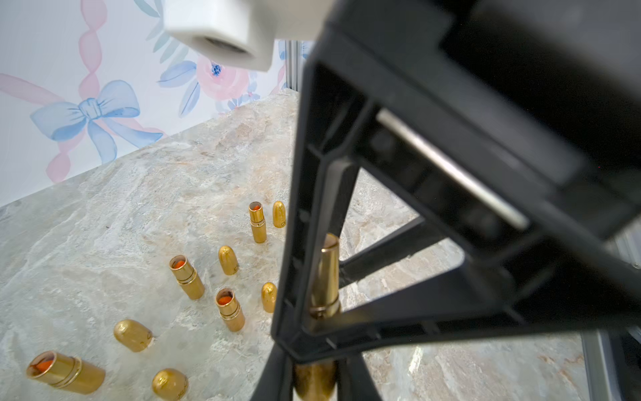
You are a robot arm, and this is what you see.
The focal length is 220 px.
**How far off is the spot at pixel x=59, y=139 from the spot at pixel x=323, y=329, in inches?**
20.8 in

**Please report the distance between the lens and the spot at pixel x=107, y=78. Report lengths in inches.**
15.0 in

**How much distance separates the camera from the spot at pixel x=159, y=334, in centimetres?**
23.3 cm

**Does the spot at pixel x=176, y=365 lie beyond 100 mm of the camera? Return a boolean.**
true

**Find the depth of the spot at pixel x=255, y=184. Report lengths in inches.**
15.6 in

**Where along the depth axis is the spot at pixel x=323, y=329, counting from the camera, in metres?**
0.068 m

